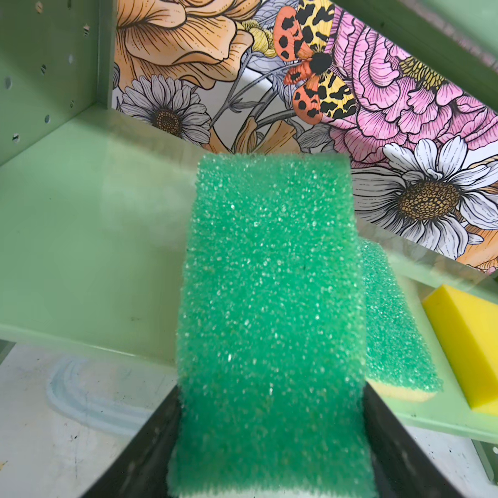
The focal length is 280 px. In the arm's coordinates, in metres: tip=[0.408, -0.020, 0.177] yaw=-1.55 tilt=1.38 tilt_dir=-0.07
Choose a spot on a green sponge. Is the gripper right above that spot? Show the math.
Green sponge: pixel (271, 280)
Spot straight below the gripper: (270, 401)
Error right in the image: about -0.014 m
Error up in the image: about 0.021 m
Image right, in the arm's axes = (cos(yaw), sin(yaw)) = (cos(-1.55), sin(-1.55)) = (0.021, -1.000)
Image up, in the arm's axes = (-sin(yaw), cos(yaw)) = (1.000, 0.021)
Move = error right * image right + error up * image up = -0.014 * (0.021, -1.000) + 0.021 * (1.000, 0.021) = (0.021, 0.014) m
Goal = tip + move = (0.408, -0.020) + (0.021, 0.014) = (0.429, -0.006) m
Length of the move = sqrt(0.021^2 + 0.014^2) = 0.025 m
Lined up (within 0.02 m)? 0.025 >= 0.02, so no
